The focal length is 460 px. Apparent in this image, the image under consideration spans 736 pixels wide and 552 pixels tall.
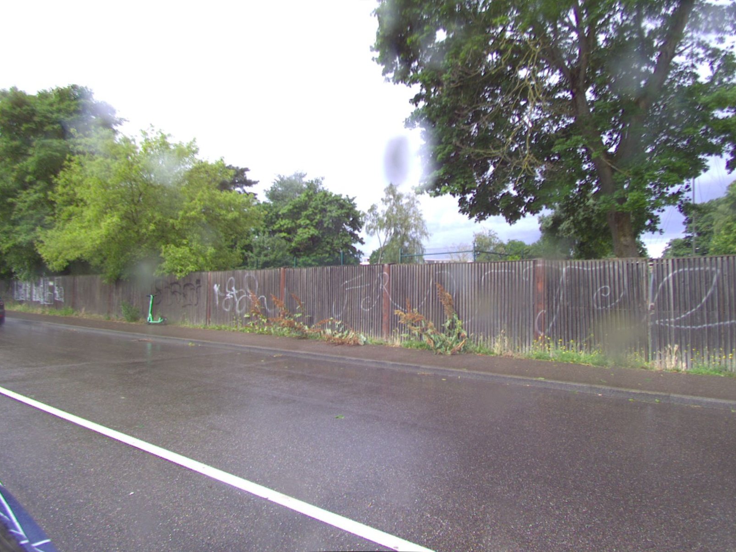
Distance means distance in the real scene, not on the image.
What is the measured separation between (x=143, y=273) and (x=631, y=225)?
19957 millimetres

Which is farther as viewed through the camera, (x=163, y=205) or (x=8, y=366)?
(x=163, y=205)

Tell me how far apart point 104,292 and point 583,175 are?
21.7m

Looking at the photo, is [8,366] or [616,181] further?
[616,181]

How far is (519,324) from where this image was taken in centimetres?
1005

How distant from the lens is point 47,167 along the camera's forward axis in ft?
75.3

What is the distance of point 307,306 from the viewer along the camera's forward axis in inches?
544

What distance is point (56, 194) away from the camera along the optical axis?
22.7 meters

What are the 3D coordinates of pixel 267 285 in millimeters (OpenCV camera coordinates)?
(-3296, 296, 14961)

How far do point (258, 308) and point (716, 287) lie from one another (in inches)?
467

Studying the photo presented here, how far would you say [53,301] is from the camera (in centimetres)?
2573

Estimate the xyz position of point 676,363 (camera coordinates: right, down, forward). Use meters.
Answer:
(5.50, 1.52, 8.19)

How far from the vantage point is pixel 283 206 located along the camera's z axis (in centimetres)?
6926

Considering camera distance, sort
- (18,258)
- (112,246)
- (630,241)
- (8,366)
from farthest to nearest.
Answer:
(18,258)
(112,246)
(630,241)
(8,366)

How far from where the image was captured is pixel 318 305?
1358 centimetres

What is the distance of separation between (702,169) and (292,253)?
207ft

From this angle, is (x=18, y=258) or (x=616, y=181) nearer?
(x=616, y=181)

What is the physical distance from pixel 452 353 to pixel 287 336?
560cm

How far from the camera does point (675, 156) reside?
13180 mm

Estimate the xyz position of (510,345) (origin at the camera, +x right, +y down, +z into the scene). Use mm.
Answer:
(3103, 1468, 10021)

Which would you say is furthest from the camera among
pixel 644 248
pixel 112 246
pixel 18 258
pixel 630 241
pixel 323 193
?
pixel 323 193

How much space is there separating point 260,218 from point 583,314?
1748 centimetres

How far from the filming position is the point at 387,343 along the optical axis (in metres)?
11.9
